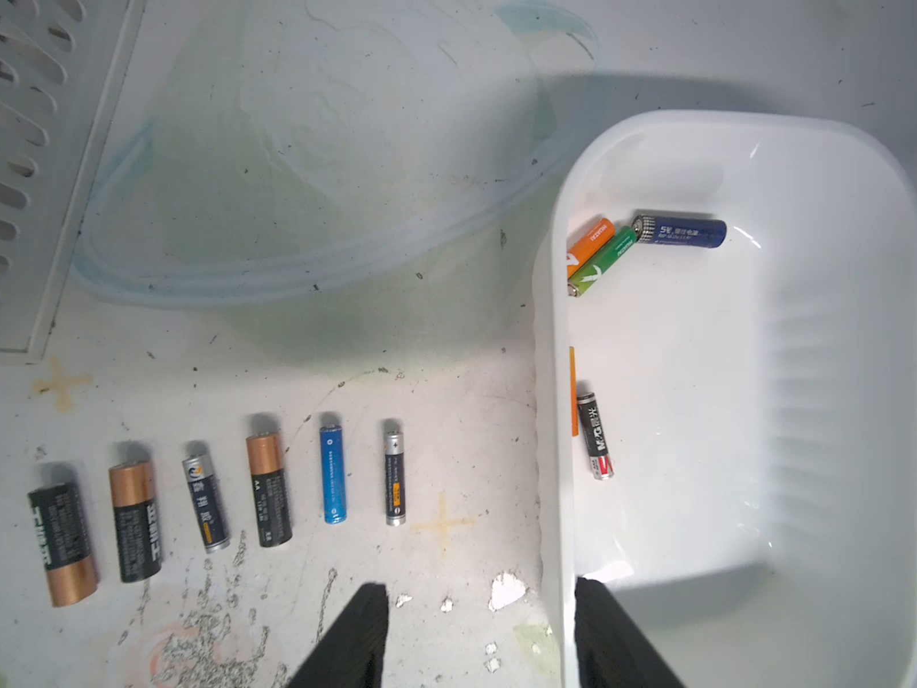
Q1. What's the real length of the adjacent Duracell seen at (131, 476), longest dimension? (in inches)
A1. 1.9

